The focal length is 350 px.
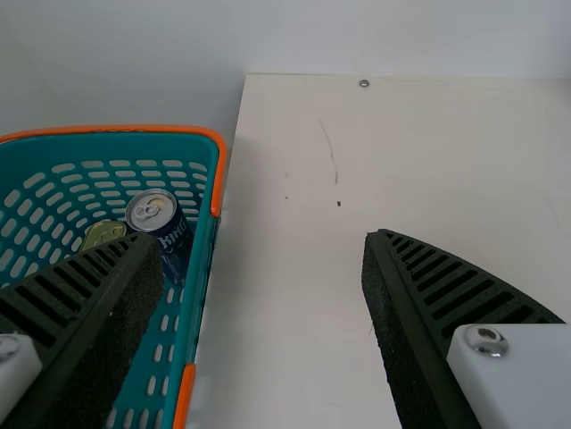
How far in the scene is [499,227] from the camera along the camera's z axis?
36.3 cm

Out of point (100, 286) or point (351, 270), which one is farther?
point (351, 270)

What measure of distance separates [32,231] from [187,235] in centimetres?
19.5

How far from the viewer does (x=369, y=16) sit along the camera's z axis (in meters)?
0.43

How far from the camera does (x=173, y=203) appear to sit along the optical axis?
375 millimetres

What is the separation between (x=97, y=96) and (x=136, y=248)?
0.55 m

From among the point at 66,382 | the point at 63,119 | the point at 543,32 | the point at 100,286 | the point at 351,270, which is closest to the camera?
the point at 66,382

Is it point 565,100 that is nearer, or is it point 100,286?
point 100,286

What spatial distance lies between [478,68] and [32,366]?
0.57m

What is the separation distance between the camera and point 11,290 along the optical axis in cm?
8.2

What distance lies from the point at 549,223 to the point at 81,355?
1.423 ft

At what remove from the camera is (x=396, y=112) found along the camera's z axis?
0.46 metres

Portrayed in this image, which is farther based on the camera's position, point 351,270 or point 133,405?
point 133,405

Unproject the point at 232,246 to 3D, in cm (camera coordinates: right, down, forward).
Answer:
(-5.5, 3.8, 36.0)

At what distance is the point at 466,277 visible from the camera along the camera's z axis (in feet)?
0.30

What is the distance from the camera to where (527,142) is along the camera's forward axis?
42.4 centimetres

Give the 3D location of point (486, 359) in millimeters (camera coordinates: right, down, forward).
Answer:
(37, 27, 63)

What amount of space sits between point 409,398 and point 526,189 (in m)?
0.40

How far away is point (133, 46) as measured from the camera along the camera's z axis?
47.9 centimetres

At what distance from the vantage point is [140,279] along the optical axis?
0.331 ft

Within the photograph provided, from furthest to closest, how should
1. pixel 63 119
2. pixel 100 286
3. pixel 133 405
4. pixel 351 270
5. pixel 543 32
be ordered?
1. pixel 63 119
2. pixel 543 32
3. pixel 133 405
4. pixel 351 270
5. pixel 100 286

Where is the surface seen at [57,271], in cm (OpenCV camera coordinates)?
(-6.1, 1.7, 9.2)

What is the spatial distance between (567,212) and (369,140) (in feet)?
0.74
